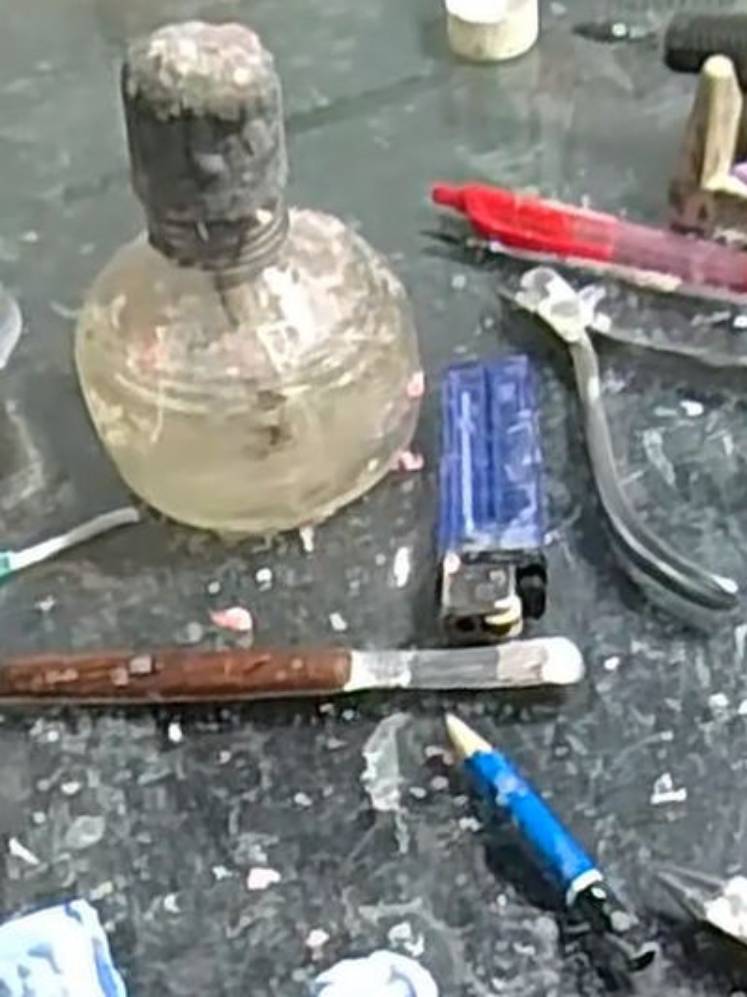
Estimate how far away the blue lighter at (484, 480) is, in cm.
32.7
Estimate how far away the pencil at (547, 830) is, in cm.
27.4
